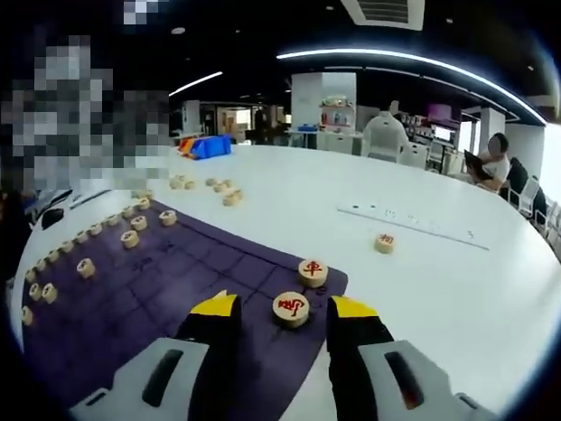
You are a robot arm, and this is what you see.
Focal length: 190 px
[request] Need the closer of the white strip at (415, 221) and pixel (191, 83) to the camera.
[reply] white strip at (415, 221)
[request] Can you tell if the red character at (293, 306) is more than 6 cm away from the camera?
[reply] Yes.
[request] Distance from camera: which is greater, the purple chessboard at (171, 289) or pixel (391, 158)?
[reply] pixel (391, 158)
